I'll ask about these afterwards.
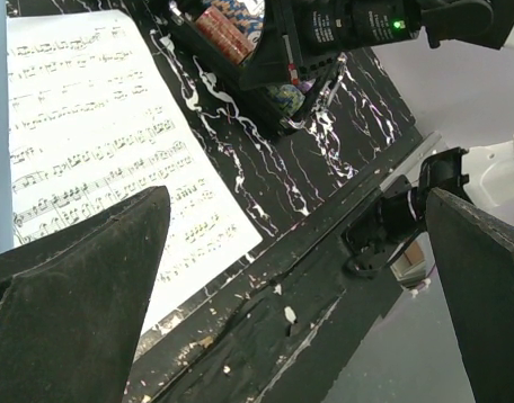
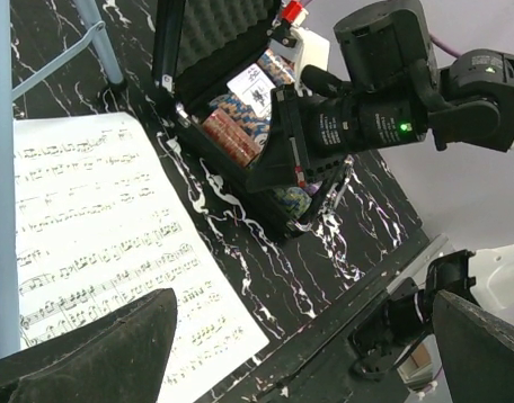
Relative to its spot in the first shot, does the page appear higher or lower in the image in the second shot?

lower

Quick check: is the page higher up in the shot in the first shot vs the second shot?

yes

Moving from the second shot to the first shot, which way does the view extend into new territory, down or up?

down

